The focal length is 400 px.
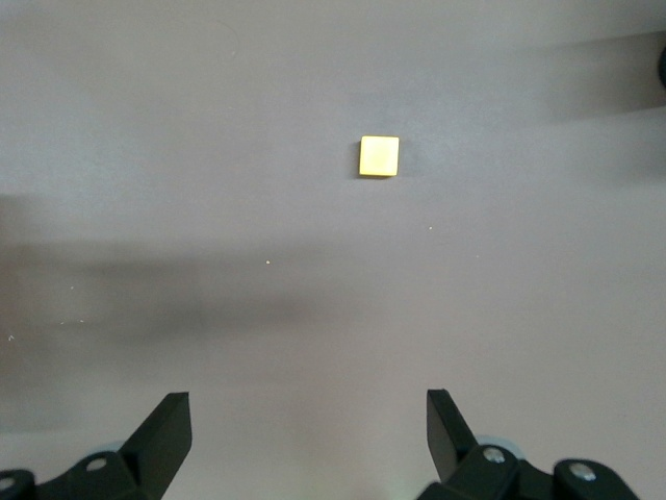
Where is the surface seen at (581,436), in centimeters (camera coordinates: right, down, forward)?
(39.0, 29.5, 63.4)

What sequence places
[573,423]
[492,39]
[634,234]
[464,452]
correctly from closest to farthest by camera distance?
[464,452]
[492,39]
[634,234]
[573,423]

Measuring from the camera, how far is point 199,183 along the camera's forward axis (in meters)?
0.589

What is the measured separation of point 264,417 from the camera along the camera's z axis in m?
0.648

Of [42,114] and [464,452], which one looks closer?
[464,452]

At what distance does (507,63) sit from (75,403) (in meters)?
0.844

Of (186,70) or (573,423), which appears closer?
(186,70)

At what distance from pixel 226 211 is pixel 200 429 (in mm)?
360

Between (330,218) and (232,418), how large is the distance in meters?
0.361

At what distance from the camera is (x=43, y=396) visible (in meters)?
0.656

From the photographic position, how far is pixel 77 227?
605 mm

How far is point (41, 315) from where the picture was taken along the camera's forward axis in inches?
24.86

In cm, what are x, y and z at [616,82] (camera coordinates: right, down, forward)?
(38.6, -23.2, 54.7)

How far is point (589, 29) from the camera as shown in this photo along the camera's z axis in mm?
538

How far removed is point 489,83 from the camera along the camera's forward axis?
55.4cm

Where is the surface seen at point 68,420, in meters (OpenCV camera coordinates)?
(-0.444, 0.280, 0.662)

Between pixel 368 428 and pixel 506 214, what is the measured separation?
0.395m

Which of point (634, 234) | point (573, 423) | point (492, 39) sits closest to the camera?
point (492, 39)

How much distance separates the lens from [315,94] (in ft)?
1.852

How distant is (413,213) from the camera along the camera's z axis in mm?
588

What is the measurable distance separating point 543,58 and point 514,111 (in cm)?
7.8

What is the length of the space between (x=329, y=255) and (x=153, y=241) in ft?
0.875

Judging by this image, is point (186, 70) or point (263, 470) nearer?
point (186, 70)
